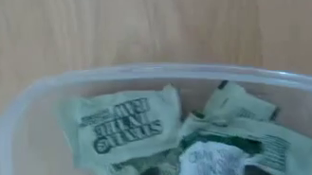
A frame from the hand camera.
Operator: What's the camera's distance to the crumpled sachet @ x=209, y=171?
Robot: 11 cm
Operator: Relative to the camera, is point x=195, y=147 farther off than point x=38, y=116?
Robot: no
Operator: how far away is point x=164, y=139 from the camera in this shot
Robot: 12 cm
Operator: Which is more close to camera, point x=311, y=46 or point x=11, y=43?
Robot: point x=311, y=46
